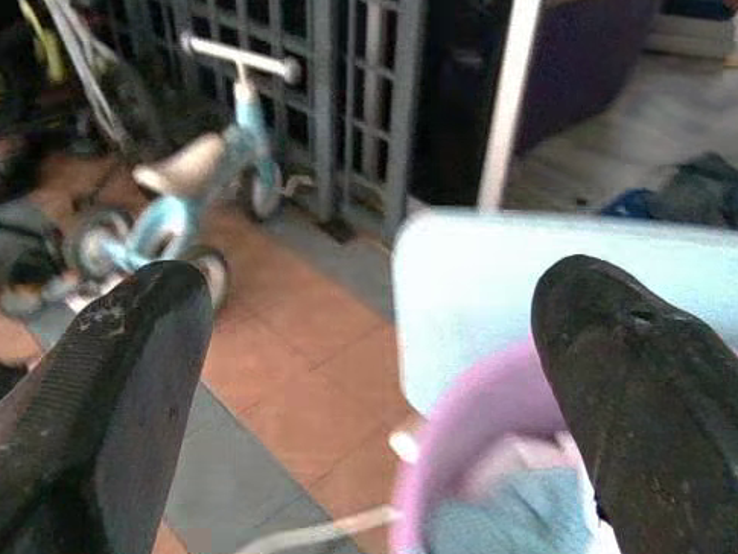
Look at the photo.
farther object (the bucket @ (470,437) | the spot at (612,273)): the bucket @ (470,437)
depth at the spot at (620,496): 0.077 meters
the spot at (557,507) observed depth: 0.407 meters
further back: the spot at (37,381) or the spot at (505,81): the spot at (505,81)
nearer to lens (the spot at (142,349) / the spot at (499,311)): the spot at (142,349)
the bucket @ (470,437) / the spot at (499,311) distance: 0.117 meters
